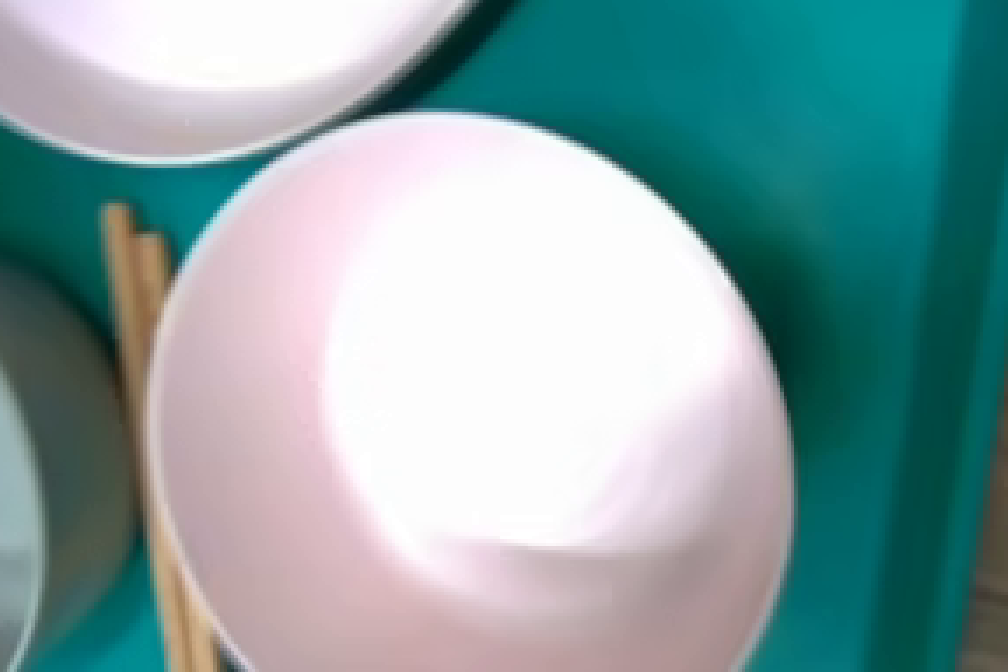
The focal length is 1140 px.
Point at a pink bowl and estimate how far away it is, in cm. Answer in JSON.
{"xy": [498, 649], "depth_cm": 23.6}
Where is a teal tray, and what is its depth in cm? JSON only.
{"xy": [771, 19], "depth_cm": 21.0}
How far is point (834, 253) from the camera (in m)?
0.214
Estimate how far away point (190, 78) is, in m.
0.243
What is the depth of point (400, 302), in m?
0.230
